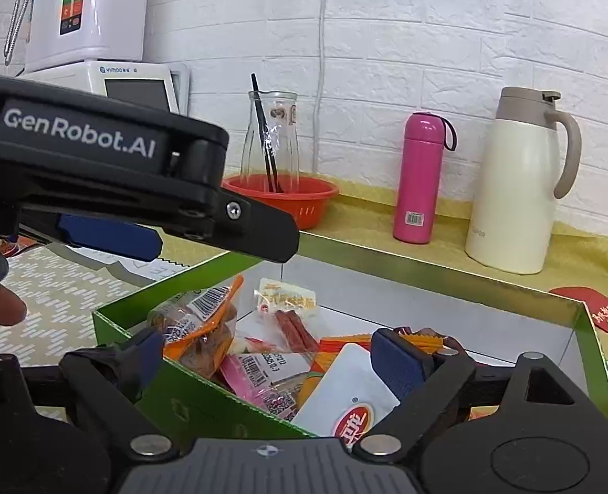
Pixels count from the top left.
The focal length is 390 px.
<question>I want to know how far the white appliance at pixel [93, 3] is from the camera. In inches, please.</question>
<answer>21.4 in.</answer>
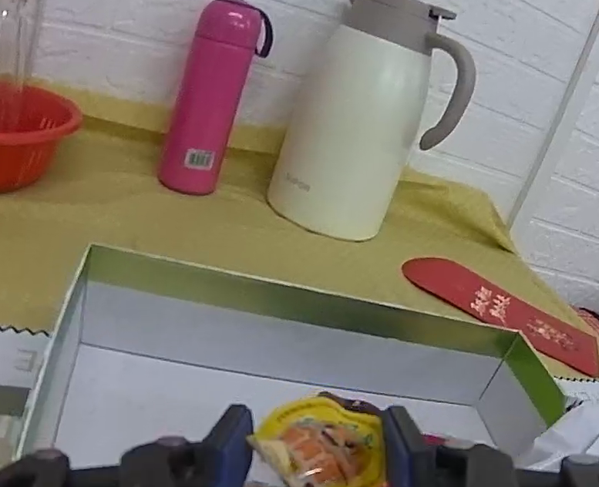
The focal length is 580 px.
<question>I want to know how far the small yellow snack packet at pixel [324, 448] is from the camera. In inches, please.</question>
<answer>5.6 in.</answer>
